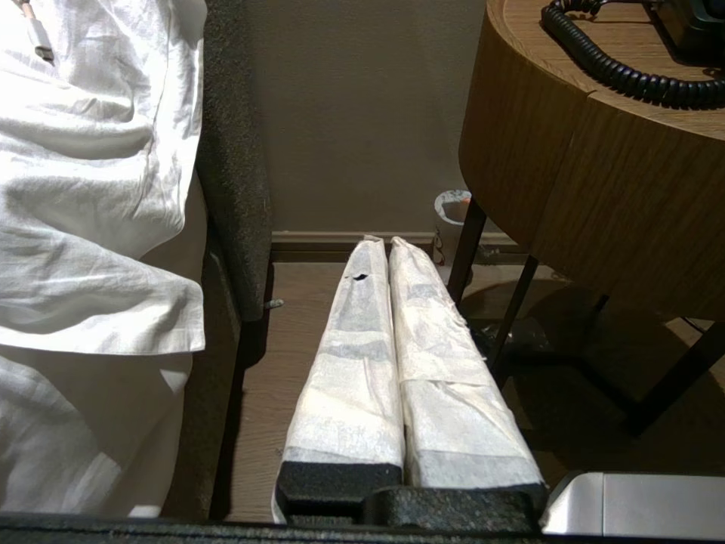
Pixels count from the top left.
Depth to the surface at <1, 325>, please.
Answer: It's roughly 25 cm from the lens.
Need the closer of the surface at <649, 91> and the surface at <437, 233> to the camera.
Answer: Closer: the surface at <649, 91>
Estimate how far the surface at <437, 233> lies from the surface at <673, 196> in the physical scene.
Answer: Around 61 cm.
Guess how far the surface at <603, 56> is from the lens.
Answer: Close to 36 cm.
Is the surface at <27, 440> at less than 10 cm from the camera? Yes or no?
Answer: No.
